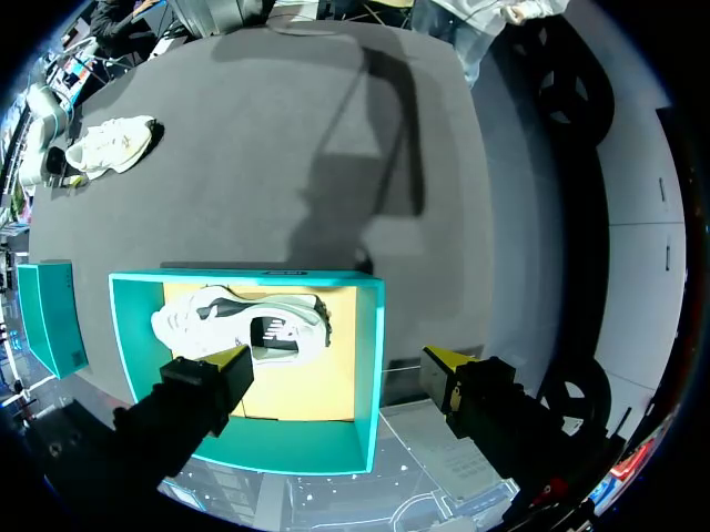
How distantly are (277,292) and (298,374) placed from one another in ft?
0.48

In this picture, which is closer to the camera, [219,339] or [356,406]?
[219,339]

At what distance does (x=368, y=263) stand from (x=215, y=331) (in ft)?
0.83

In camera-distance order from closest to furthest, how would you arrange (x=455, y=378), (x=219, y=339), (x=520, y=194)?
(x=455, y=378) < (x=219, y=339) < (x=520, y=194)

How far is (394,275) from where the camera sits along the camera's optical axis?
0.38 metres

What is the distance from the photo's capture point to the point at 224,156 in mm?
341

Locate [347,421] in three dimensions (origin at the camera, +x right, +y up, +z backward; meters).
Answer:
(0.002, -0.299, -0.377)

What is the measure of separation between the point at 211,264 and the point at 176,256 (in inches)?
3.04

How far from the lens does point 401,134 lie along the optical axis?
374mm

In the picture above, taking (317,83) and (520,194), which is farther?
(520,194)

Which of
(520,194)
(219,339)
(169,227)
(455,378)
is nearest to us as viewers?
(455,378)

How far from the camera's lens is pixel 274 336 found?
0.32 m

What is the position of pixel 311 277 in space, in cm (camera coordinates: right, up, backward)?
(-3.7, -1.3, -24.0)

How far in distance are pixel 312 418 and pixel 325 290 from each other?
250 mm

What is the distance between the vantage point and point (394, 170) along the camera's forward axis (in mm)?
376

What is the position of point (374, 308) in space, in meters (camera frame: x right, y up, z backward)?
(0.031, -0.049, -0.259)

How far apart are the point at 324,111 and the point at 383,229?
24.2cm

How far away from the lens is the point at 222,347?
0.26 metres

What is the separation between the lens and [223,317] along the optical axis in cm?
26.5

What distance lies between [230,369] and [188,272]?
238mm

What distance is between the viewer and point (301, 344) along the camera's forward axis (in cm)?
26.0

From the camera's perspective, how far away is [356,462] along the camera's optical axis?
0.27 metres

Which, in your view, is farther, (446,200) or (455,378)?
(446,200)
